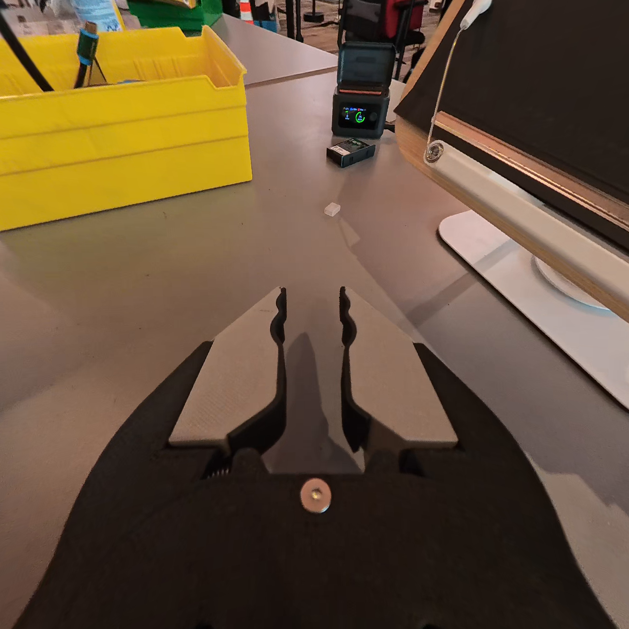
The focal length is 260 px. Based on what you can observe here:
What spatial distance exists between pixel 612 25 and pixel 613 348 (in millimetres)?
190

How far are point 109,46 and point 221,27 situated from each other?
725 millimetres

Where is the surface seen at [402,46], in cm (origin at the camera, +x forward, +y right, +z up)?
(185.7, 62.1, 188.9)

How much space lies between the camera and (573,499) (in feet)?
0.47

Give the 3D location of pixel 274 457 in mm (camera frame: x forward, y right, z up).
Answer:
(154, -24, -83)

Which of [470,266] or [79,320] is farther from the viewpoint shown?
[470,266]

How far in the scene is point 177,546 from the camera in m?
0.04

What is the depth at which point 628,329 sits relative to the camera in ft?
0.66

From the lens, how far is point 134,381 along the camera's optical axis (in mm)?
179

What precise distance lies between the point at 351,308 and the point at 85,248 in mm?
279

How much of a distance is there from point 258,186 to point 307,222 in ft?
0.30

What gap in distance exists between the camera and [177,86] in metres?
0.22

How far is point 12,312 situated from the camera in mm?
210

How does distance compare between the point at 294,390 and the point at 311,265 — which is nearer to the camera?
the point at 294,390

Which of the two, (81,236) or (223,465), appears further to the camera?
(81,236)

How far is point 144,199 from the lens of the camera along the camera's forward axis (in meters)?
0.29

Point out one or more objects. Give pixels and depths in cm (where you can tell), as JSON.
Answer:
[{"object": "yellow bin", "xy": [129, 136], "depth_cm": 23.8}, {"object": "small black block", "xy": [350, 152], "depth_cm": 34.0}, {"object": "small clear cap", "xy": [332, 208]}, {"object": "lit screen", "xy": [360, 105], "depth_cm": 35.6}]

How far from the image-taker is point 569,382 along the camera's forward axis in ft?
0.59
